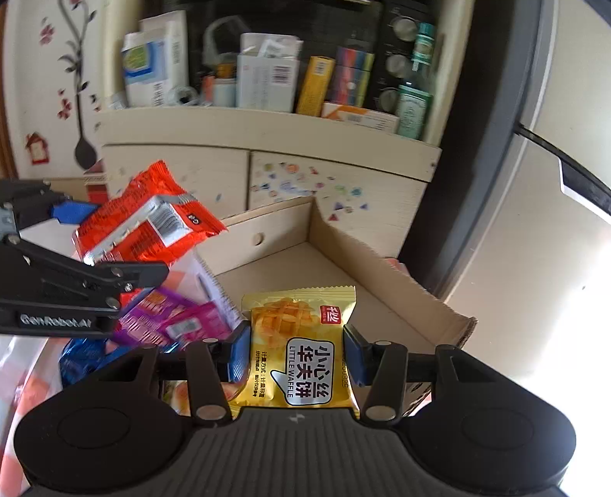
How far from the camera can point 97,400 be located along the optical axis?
0.05 meters

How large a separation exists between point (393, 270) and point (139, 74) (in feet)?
1.52

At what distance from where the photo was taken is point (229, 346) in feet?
0.34

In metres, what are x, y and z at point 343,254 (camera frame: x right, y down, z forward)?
(0.055, 0.008, 0.407)

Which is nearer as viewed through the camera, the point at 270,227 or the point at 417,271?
the point at 270,227

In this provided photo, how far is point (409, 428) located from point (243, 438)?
34 mm

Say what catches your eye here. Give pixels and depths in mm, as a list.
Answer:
- blue packet [79,359]: 181 mm
- yellow waffle packet [301,346]: 126 mm
- purple packet [163,316]: 279 mm
- pale cabinet [266,180]: 412 mm

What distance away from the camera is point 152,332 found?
0.842 feet

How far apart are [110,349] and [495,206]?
0.48 metres

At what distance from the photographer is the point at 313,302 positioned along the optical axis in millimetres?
143

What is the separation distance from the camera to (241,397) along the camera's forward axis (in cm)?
11.1

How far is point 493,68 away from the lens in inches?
12.36

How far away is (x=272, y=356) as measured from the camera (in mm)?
123

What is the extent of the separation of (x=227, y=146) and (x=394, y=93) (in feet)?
0.90

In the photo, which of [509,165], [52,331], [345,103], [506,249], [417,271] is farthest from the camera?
[417,271]

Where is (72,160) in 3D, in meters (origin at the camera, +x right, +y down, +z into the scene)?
(-0.956, -0.378, 0.856)

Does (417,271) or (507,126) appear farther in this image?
(417,271)

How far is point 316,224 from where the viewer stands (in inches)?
17.17
